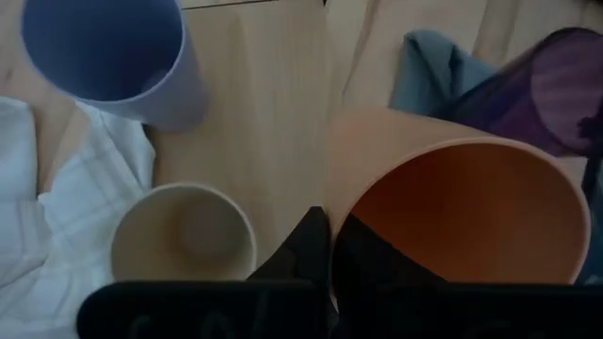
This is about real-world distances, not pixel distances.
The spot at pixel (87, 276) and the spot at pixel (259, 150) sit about 17.7 centimeters from each other.
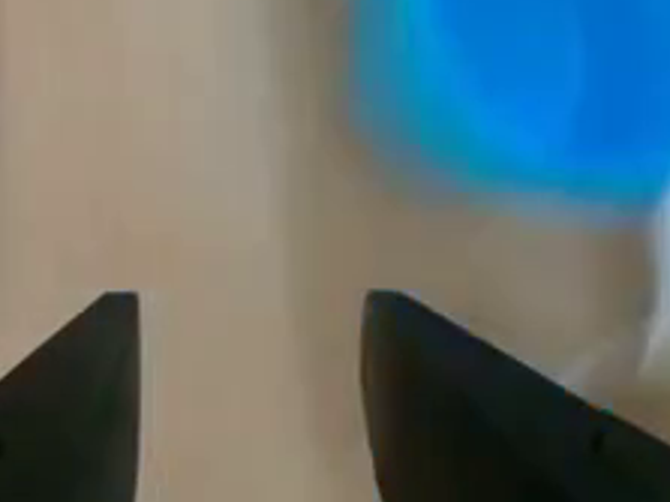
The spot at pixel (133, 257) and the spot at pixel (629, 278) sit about 15.6 centimeters from each other.
